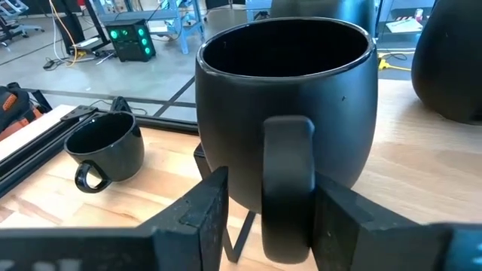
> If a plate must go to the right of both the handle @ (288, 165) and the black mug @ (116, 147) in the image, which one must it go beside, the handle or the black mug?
the handle
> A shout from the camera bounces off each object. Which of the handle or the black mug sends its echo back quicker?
the handle
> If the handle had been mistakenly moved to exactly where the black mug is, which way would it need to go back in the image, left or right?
right
